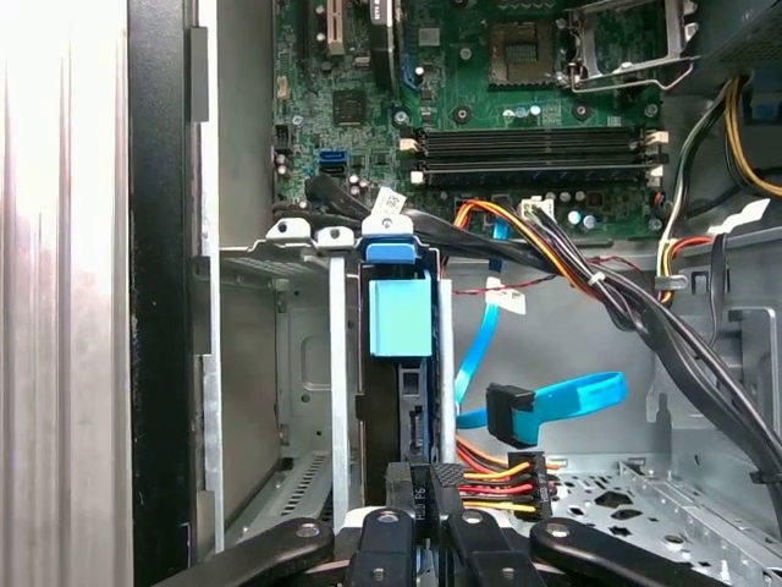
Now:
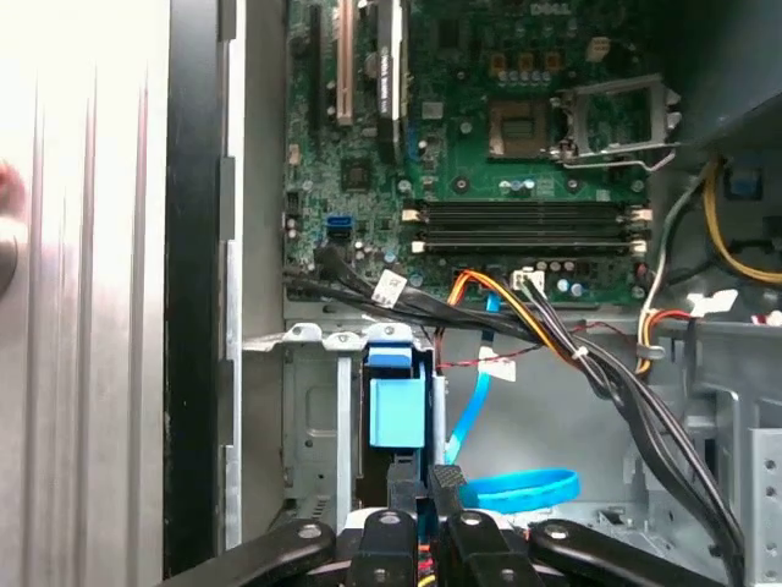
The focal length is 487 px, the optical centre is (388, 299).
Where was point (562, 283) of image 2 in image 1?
[573, 214]
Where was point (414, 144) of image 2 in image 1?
[411, 70]
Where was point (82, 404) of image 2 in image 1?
[63, 363]
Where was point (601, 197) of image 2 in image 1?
[613, 123]
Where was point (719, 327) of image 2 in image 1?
[750, 238]
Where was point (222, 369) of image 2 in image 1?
[197, 269]
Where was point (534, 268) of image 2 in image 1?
[543, 197]
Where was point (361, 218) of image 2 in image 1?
[355, 153]
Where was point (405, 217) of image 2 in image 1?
[402, 146]
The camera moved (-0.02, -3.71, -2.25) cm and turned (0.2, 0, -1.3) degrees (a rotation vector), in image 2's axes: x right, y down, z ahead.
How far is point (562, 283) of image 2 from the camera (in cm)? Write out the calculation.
Same point in image 1: (573, 214)
Lens distortion: small
Without the rotation = (573, 214) rotated by (-0.2, 0, 1.3) degrees = (575, 220)
Shift in y = 220 − 283 = -63 px
Pixels from centre = 220 − 299 = -79 px
Depth = (focal length × move down − pixels from centre × move ahead) ÷ shift = (487 × (-3.71) − (-79) × (-2.25)) ÷ (-63) = (-1806.77 − 177.75) ÷ (-63) = -1984.52 ÷ (-63) = 31.5 cm
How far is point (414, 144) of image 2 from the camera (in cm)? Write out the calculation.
Same point in image 1: (411, 70)
Lens distortion: small
Without the rotation = (411, 70) rotated by (-0.2, 0, 1.3) degrees = (416, 73)
Shift in y = 73 − 144 = -71 px
Pixels from centre = 73 − 299 = -226 px
Depth = (focal length × move down − pixels from centre × move ahead) ÷ shift = (487 × (-3.71) − (-226) × (-2.25)) ÷ (-71) = (-1806.77 − 508.5) ÷ (-71) = -2315.27 ÷ (-71) = 32.6 cm
